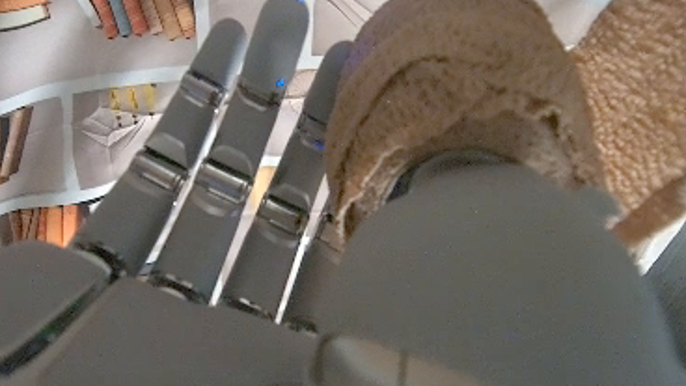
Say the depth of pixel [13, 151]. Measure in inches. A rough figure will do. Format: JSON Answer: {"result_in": 20}
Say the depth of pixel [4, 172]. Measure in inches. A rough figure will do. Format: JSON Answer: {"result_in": 20}
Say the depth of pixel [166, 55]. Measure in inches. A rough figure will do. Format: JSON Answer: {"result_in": 20}
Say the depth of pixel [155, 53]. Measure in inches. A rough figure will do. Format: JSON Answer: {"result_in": 20}
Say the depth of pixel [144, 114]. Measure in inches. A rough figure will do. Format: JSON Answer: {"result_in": 21}
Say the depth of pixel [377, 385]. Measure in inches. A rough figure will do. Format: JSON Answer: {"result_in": 2}
